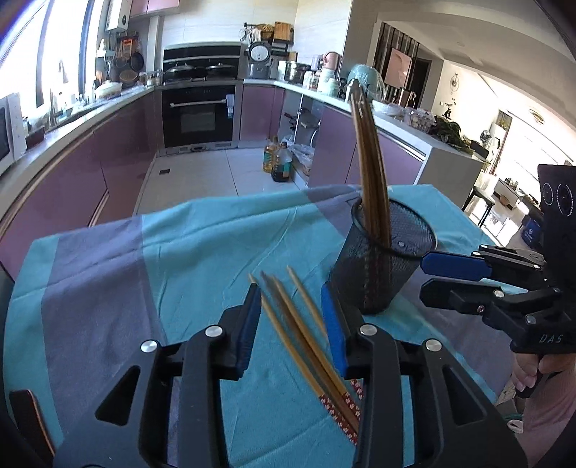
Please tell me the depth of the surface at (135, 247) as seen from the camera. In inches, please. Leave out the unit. 9.1
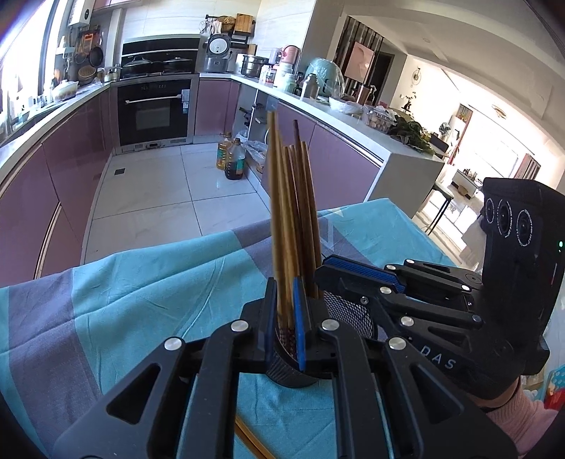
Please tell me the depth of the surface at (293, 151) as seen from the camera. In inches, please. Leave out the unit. 6.0
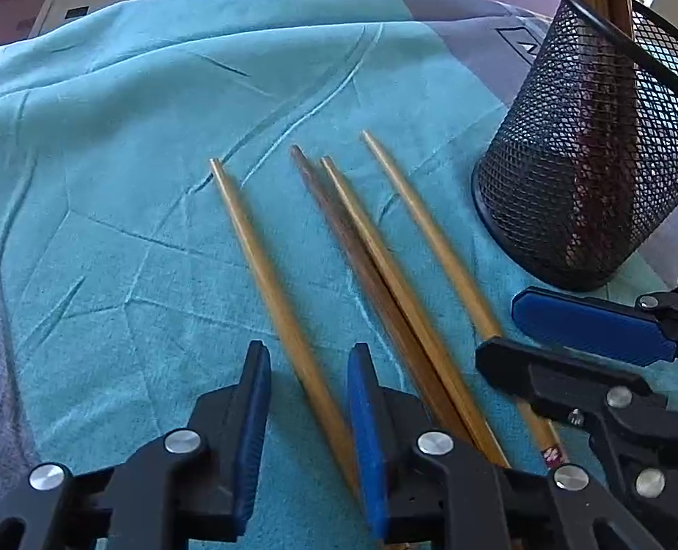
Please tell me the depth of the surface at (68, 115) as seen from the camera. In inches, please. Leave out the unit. 6.3
